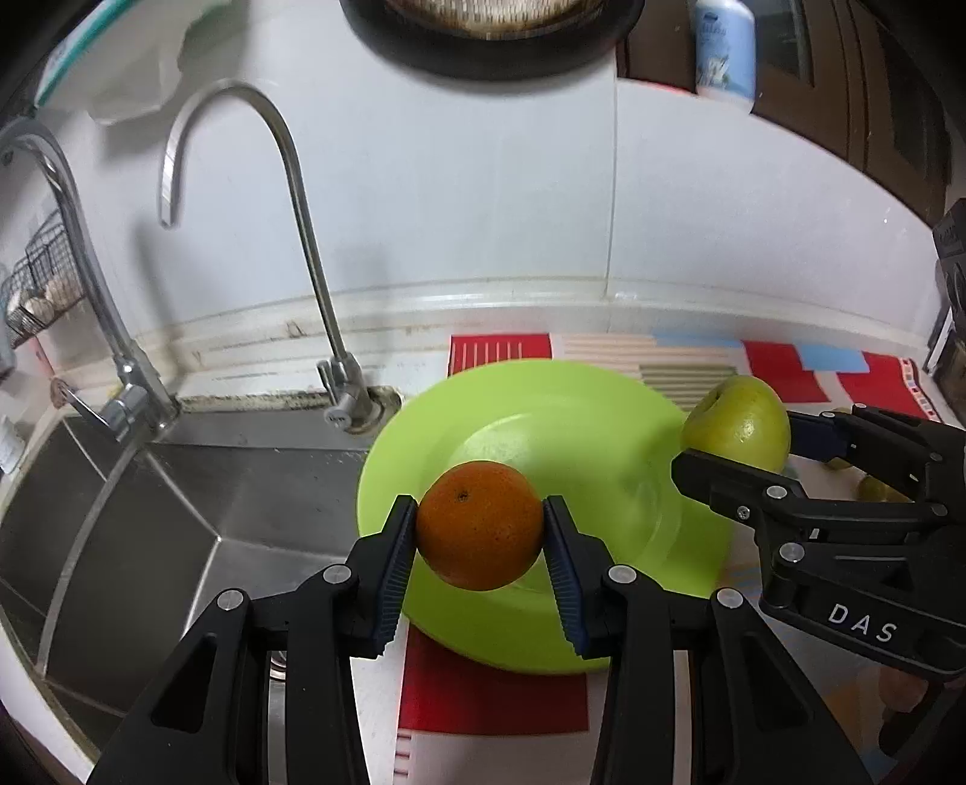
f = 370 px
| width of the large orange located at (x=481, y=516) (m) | 0.037 |
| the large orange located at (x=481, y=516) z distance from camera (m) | 0.098 |
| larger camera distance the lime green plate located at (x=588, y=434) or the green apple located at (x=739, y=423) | lime green plate |
